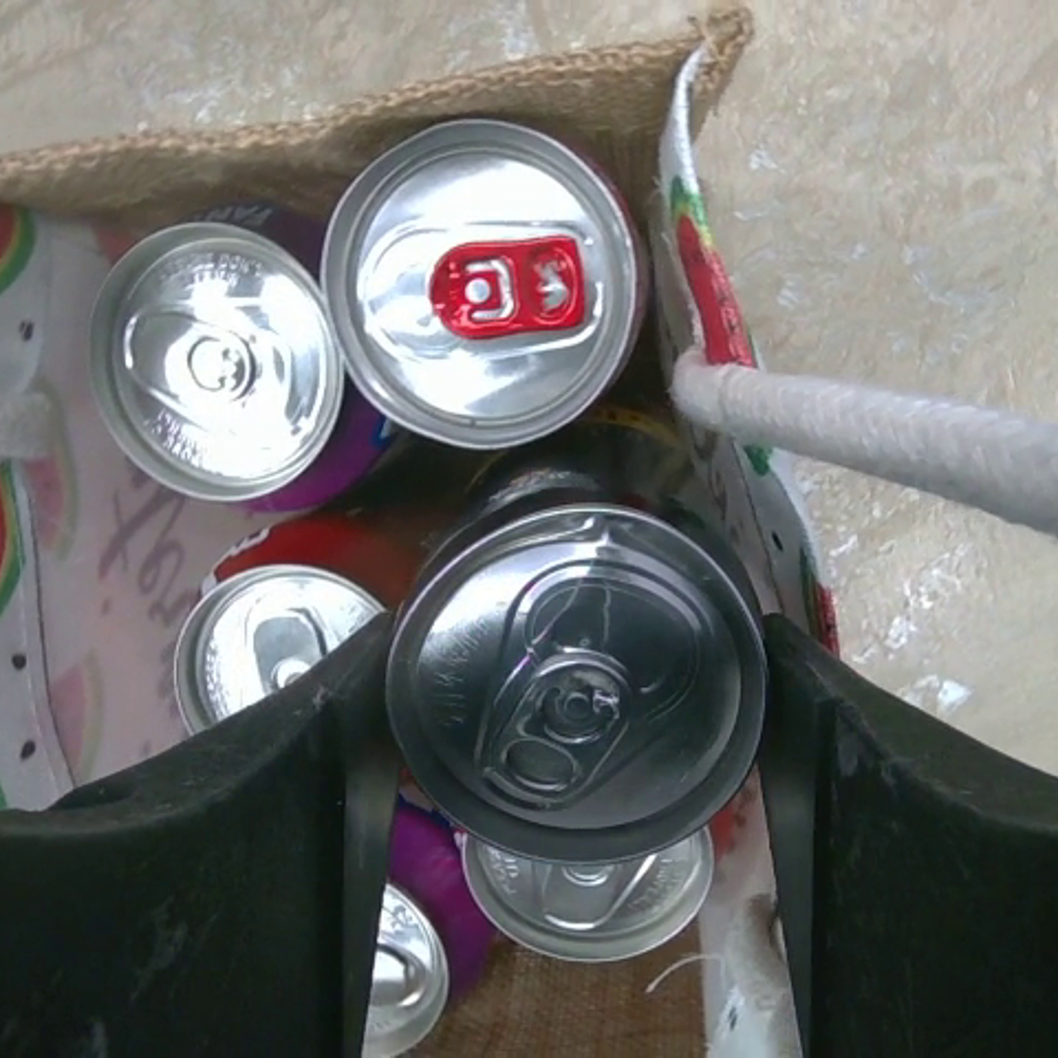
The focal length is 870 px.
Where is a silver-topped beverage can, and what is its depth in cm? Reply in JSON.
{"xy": [483, 258], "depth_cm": 13.7}
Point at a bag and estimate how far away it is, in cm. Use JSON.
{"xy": [49, 567], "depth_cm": 17.9}
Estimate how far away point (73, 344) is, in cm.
17.0
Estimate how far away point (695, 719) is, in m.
0.122
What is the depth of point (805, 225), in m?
0.263
